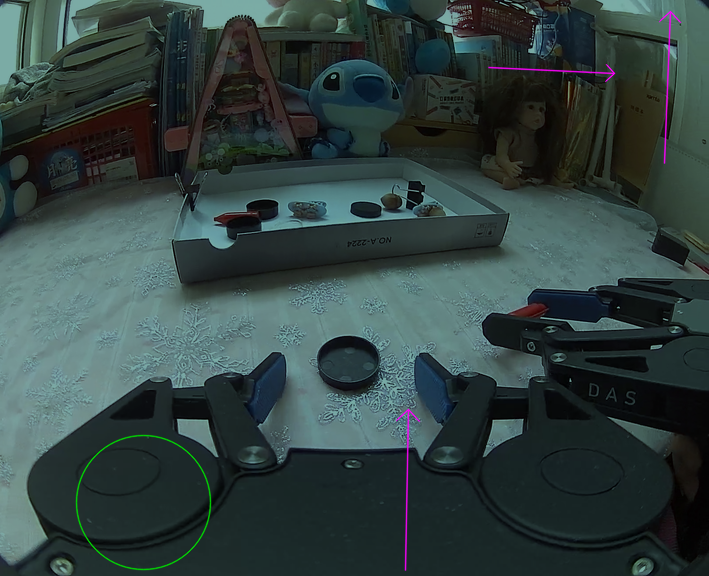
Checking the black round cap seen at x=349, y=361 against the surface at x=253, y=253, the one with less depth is the black round cap seen at x=349, y=361.
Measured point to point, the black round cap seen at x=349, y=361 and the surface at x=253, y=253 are 0.108 m apart.
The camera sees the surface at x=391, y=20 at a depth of 0.508 m.
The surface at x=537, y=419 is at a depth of 0.067 m.
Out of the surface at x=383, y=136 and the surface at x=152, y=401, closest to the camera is the surface at x=152, y=401.
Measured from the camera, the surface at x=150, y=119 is 0.408 m away.
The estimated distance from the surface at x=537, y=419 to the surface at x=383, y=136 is 0.573 m.
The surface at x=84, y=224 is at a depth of 0.312 m.
